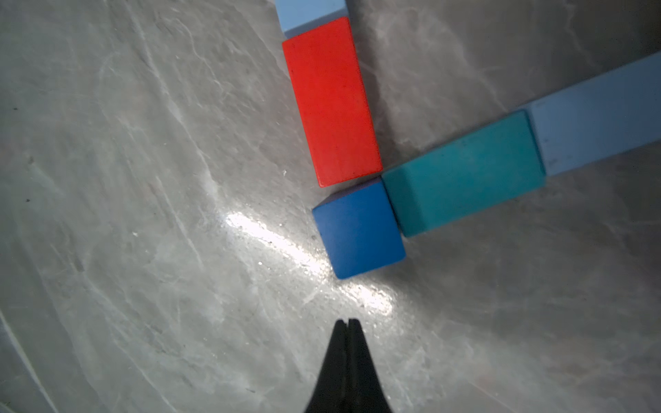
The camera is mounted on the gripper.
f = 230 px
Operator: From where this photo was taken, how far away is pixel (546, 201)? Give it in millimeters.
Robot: approx. 106 millimeters
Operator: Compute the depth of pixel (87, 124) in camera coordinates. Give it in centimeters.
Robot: approx. 13.5 centimeters
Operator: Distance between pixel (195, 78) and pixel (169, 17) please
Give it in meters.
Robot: approx. 0.030 meters
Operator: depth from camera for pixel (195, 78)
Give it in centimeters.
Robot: approx. 12.1 centimeters
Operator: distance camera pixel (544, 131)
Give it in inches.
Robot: approx. 3.5 inches
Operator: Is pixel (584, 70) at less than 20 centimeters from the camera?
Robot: yes
